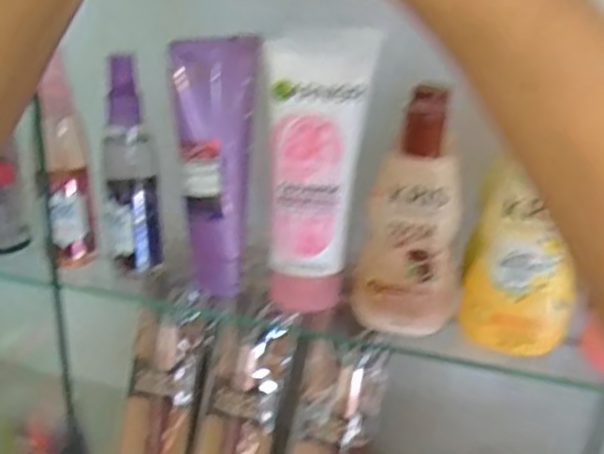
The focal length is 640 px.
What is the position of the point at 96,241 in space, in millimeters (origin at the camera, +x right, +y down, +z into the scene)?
(-147, 10, 441)

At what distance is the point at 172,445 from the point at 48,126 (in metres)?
0.280

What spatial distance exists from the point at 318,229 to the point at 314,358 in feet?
0.502

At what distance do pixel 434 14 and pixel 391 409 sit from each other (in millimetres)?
370

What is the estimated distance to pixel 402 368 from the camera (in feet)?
1.707

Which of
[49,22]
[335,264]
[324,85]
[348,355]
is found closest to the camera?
[49,22]

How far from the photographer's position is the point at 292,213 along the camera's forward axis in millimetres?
374

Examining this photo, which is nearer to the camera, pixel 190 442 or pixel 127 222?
pixel 127 222

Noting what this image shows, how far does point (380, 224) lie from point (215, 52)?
0.134 metres

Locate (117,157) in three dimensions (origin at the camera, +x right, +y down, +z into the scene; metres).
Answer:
(-0.119, -0.045, 0.402)

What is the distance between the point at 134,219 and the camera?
0.408 metres

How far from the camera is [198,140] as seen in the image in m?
0.373

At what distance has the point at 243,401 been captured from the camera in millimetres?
496

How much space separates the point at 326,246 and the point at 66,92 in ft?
0.646

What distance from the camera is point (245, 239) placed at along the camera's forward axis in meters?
0.408

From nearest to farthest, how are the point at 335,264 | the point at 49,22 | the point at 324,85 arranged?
the point at 49,22 < the point at 324,85 < the point at 335,264

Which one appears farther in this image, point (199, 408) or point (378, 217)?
point (199, 408)

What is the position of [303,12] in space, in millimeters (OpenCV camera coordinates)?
(-1, -148, 457)

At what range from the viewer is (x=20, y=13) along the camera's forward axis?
224 millimetres

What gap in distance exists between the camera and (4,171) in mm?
431

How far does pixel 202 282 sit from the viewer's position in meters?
0.414

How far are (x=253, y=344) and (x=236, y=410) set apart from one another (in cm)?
5.4

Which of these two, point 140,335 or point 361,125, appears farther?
point 140,335
